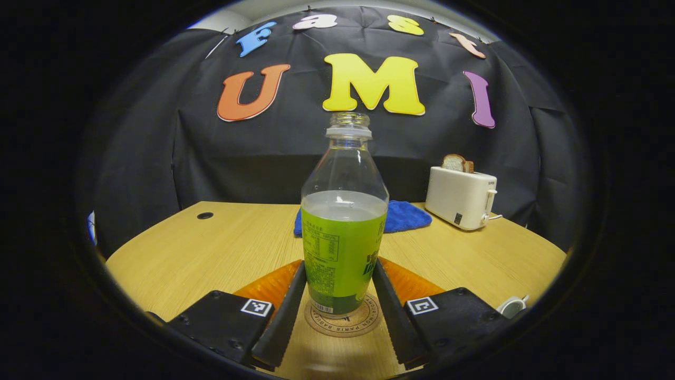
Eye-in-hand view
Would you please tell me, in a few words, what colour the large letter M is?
Bright yellow
please estimate depth for the surface at (317,139)
47.0 centimetres
Judging from the image, how far is the surface at (317,139) from the round cork coaster at (343,320)?
48.1 centimetres
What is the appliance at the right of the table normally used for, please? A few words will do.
Toasting bread
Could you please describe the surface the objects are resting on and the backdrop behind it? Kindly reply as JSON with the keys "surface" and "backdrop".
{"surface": "light wooden table", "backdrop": "black cloth with colourful letters on it"}
